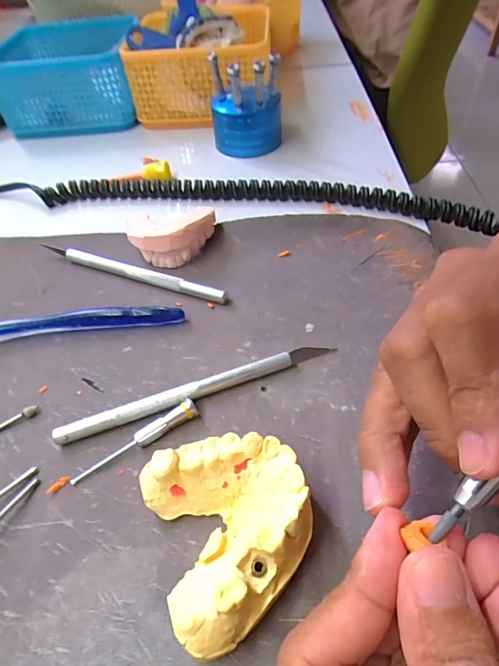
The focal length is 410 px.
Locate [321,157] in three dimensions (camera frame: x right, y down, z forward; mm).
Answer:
(61, -149, 343)

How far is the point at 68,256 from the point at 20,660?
21.2 cm

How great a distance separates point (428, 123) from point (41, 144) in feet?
3.10

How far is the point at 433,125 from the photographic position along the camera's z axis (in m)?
1.01

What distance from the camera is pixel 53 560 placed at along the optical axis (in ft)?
0.52

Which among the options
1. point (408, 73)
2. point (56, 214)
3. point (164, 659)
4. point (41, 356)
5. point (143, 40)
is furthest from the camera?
point (408, 73)

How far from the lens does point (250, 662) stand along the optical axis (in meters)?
0.13

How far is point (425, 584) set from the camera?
98 millimetres

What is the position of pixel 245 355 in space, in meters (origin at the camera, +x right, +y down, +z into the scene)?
(-0.002, 0.012, 0.214)

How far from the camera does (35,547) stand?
6.32 inches

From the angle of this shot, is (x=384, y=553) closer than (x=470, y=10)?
Yes

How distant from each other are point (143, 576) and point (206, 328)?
12.2cm

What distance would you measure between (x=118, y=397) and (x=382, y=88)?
1.09 metres

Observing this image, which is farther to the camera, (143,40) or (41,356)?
(143,40)

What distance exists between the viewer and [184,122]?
38.7 centimetres

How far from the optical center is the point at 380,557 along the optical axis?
10.4cm

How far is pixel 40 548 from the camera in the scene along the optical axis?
0.16 metres

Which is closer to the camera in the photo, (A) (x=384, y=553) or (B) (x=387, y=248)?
(A) (x=384, y=553)

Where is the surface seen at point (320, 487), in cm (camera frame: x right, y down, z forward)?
(3.0, 6.4, 16.8)

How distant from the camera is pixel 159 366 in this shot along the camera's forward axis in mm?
213

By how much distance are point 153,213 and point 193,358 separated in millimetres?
153

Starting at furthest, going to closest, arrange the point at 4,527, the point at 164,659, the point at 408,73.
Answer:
the point at 408,73 > the point at 4,527 > the point at 164,659

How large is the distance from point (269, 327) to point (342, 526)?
106 millimetres
